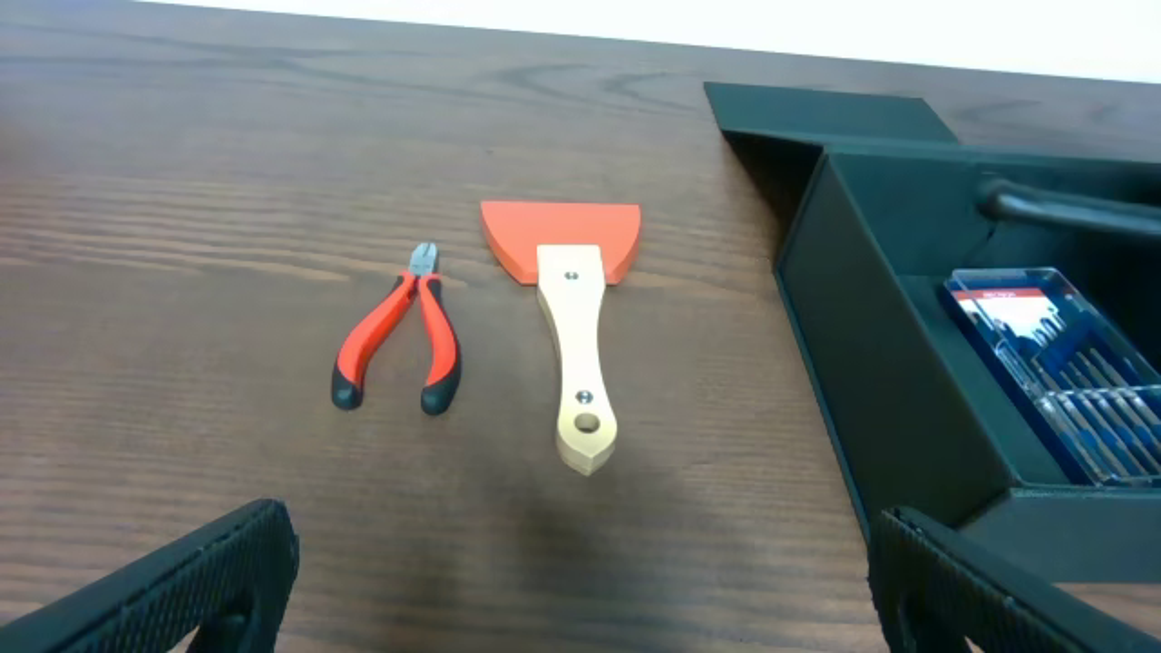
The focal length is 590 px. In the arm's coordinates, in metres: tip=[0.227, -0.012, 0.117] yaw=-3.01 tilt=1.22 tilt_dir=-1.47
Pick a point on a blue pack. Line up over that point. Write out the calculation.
Blue pack: at (1062, 372)
Spot straight below the gripper: below the picture
Offset right in the picture ≈ 0.247 m
Offset up in the picture ≈ 0.145 m
Picture right, in the arm's axes = (cos(yaw), sin(yaw)) = (cos(-3.01), sin(-3.01)) = (-0.991, -0.131)
Picture up, in the arm's axes = (-sin(yaw), cos(yaw)) = (0.131, -0.991)
Move = offset right · picture right + offset up · picture up = 0.247 · (-0.991, -0.131) + 0.145 · (0.131, -0.991) = (-0.226, -0.176) m
Target = tip + move = (0.227, -0.012) + (-0.226, -0.176) = (0.001, -0.188) m
Distance to move = √((-0.226)² + (-0.176)²) = 0.286 m
Already lined up (within 0.02 m)? 0.286 ≥ 0.02, so no
